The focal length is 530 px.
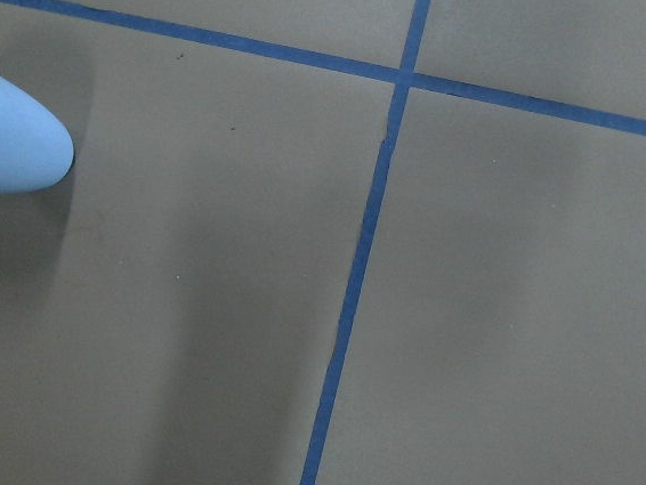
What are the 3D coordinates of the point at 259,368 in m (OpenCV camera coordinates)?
(-0.044, 0.088, 0.368)

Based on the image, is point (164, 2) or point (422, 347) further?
point (164, 2)

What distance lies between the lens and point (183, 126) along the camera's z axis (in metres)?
0.38

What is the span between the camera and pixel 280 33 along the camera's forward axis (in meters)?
0.37

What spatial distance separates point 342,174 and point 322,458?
197 millimetres

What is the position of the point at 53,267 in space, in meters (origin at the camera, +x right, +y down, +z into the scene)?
(-0.195, 0.018, 0.386)

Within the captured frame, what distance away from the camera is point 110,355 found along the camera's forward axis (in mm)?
379

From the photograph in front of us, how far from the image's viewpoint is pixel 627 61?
35.0cm

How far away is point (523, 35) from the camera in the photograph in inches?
14.06

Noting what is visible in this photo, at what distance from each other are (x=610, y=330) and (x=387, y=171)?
183mm

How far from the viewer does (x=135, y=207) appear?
0.38 m

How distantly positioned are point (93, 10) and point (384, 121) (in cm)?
22.6

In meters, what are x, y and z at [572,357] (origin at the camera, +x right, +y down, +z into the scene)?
(0.167, 0.077, 0.348)

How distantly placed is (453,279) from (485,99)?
124 millimetres

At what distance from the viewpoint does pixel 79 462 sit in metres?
0.38

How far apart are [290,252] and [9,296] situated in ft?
0.68

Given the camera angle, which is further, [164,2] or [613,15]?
[164,2]

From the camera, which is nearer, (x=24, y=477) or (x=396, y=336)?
(x=396, y=336)

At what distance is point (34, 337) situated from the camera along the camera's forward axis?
385 millimetres

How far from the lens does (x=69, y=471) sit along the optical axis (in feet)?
1.25

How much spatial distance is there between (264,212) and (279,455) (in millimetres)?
169
